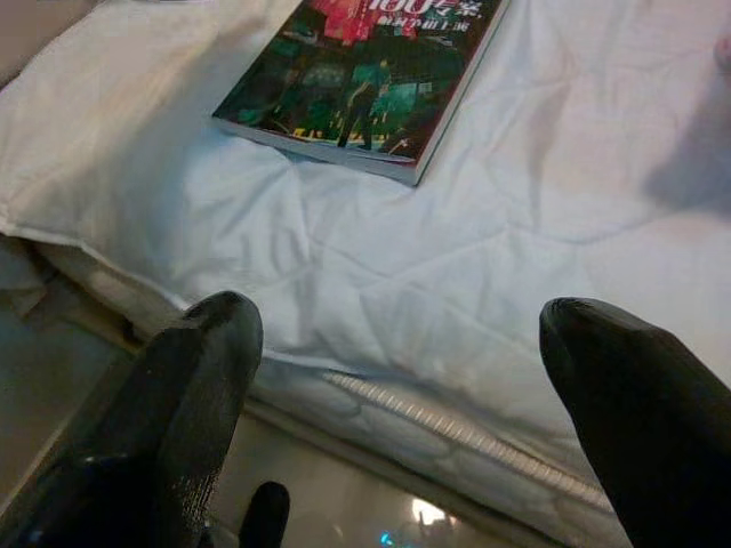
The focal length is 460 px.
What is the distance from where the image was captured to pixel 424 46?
0.992ft

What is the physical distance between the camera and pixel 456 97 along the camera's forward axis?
0.28 metres

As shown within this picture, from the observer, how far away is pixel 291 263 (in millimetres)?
283

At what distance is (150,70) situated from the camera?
365 millimetres

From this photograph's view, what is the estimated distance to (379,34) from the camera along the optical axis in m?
0.32

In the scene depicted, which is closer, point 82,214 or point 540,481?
point 540,481

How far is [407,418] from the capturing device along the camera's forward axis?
0.31m

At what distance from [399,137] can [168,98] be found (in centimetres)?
19.0

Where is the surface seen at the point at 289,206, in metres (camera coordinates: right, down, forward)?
(-0.045, -0.041, 0.290)

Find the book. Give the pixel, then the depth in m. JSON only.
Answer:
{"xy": [366, 69], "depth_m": 0.303}

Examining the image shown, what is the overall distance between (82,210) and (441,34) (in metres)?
0.29

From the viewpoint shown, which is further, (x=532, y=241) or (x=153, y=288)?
(x=153, y=288)

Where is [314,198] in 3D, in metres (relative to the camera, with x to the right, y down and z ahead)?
(-0.029, -0.045, 0.285)

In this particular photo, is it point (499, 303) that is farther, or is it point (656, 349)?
point (499, 303)

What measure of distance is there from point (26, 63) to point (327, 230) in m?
0.33

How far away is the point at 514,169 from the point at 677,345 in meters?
0.20

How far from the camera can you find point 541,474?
0.27m

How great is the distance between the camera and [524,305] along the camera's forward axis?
0.23 metres
